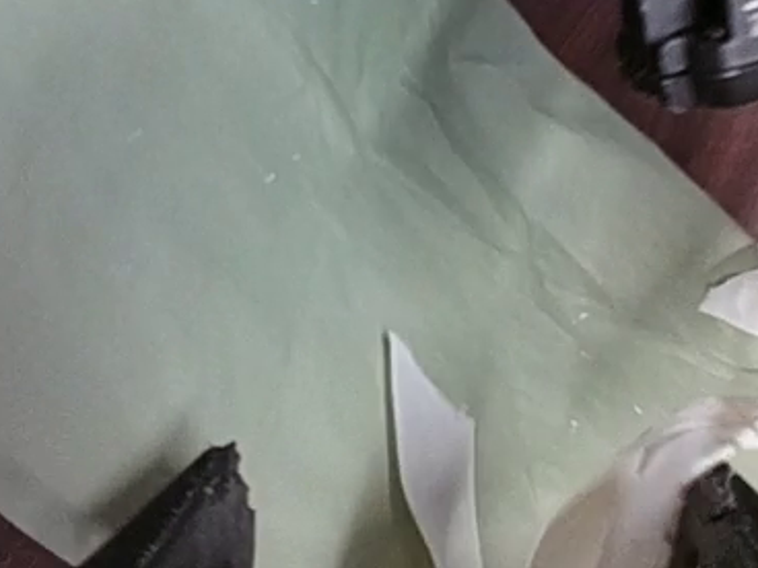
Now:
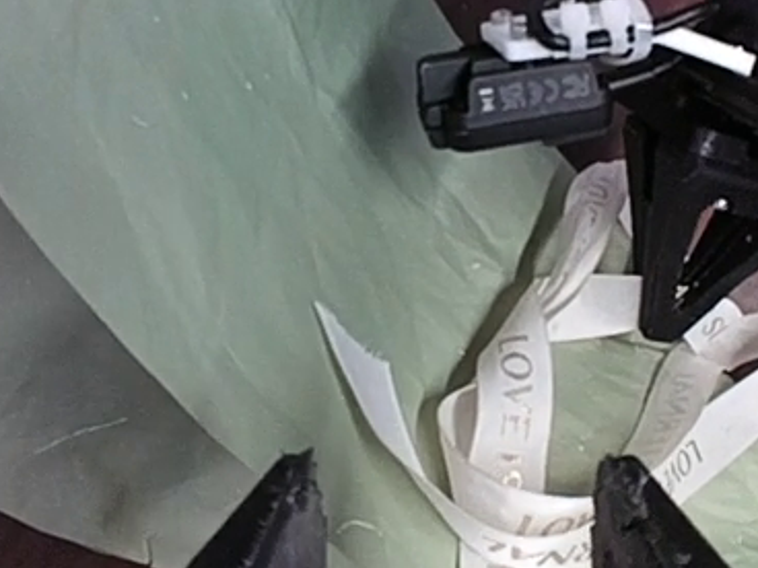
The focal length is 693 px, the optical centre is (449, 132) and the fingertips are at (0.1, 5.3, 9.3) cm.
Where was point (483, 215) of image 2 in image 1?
[588, 253]
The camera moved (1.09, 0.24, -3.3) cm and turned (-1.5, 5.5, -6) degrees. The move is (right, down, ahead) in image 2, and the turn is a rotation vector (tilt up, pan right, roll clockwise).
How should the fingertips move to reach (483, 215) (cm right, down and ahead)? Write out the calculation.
Match in image 1: (588, 253)
Lens distortion: too large to triangulate
Depth by eye ~ 27.3 cm
Right of the camera = (x - centre x) * depth / focal length = (483 - 449) * 27.3 / 693 = 1.3 cm
Down from the camera = (y - centre y) * depth / focal length = (215 - 132) * 27.3 / 693 = 3.3 cm
Offset = (right, down, depth) - fingertips = (1.3, 3.3, 27.3) - (0.1, 5.3, 9.3) = (1.2, -2.0, 18.0) cm
Is that point where the fingertips would close? no
